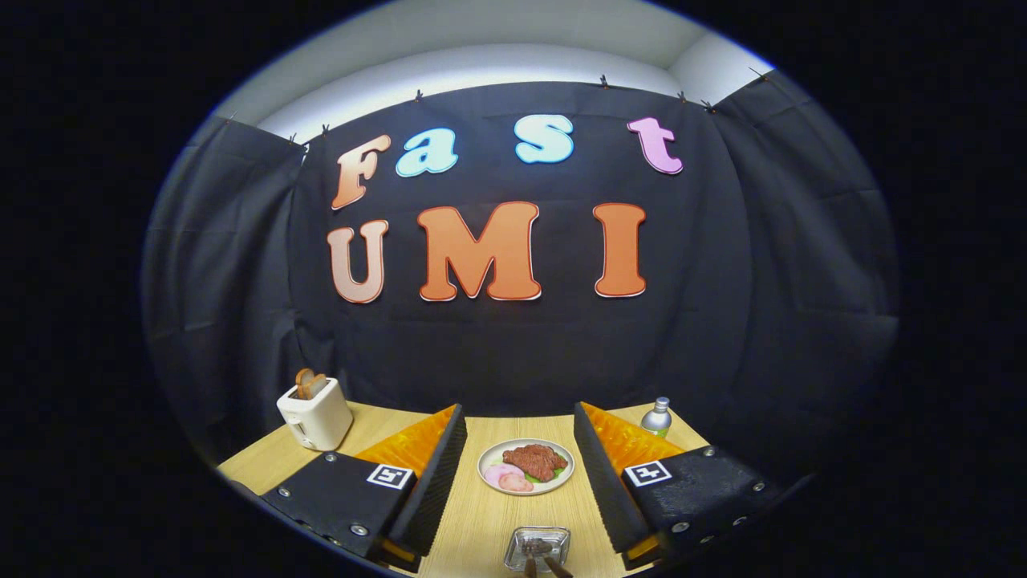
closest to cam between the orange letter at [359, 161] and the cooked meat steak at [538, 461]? the cooked meat steak
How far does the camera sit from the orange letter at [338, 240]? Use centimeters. 75.4 centimetres
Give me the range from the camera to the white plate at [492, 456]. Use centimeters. 47.3 centimetres
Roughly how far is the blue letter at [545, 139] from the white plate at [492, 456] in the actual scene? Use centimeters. 97.7 centimetres
